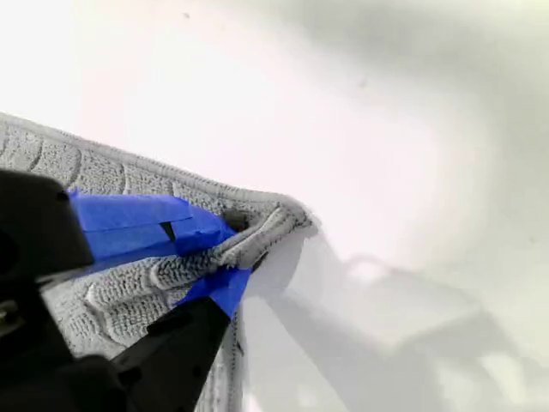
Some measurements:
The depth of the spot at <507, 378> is 12.5 centimetres.
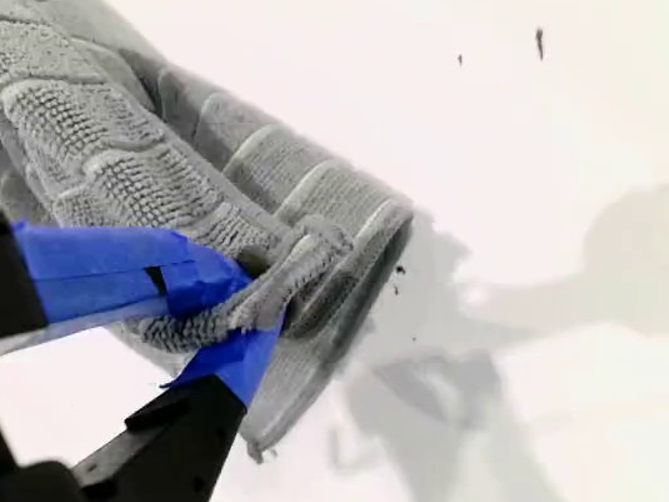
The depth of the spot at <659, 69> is 15.0 centimetres.
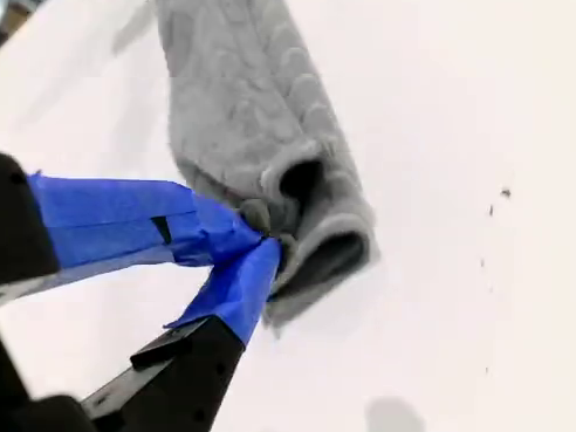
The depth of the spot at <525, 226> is 18.1 centimetres.
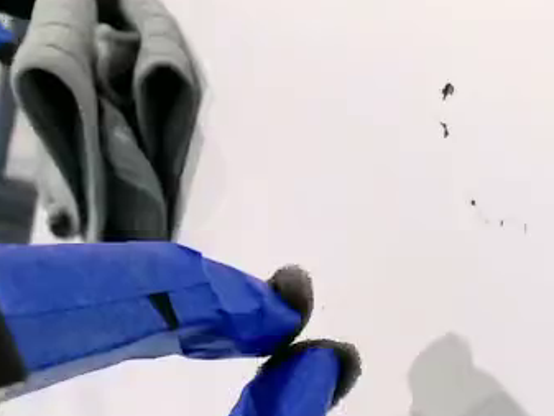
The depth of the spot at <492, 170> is 13.9 centimetres.
